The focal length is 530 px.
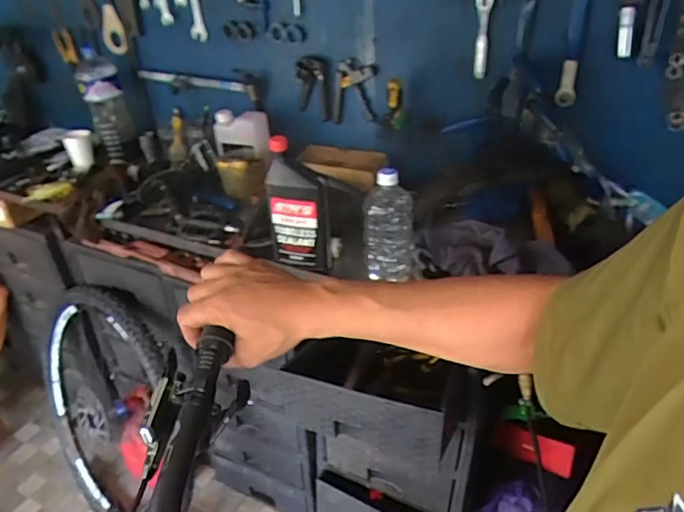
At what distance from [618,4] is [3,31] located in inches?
64.55

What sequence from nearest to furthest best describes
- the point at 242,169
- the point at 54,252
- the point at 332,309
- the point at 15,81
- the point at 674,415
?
1. the point at 674,415
2. the point at 332,309
3. the point at 242,169
4. the point at 54,252
5. the point at 15,81

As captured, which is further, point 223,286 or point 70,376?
point 70,376

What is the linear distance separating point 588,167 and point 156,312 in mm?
1053

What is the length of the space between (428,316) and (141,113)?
1.297m

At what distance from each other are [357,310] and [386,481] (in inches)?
34.77

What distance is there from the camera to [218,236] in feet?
3.653

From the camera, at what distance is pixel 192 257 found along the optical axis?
118.8cm

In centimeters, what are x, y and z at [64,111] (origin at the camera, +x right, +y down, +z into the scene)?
(-87.7, -45.6, 168.6)

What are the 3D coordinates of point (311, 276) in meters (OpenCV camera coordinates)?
(-0.057, 0.038, 0.997)

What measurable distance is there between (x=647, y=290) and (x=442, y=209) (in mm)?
783

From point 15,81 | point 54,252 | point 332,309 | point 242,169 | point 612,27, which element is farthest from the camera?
point 15,81

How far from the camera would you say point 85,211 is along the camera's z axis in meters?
1.220

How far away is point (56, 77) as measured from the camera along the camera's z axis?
1621 mm

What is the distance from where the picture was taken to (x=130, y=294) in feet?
4.469

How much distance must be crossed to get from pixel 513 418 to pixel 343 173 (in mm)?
737

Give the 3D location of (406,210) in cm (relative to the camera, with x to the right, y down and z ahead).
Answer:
(11.5, -8.1, 95.0)

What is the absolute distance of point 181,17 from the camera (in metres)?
1.284

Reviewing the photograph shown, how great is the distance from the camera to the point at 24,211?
137.6 centimetres

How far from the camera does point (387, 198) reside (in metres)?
0.947

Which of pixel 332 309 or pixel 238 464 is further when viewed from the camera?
pixel 238 464

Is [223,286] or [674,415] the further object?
[223,286]

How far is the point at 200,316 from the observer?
1.627 ft
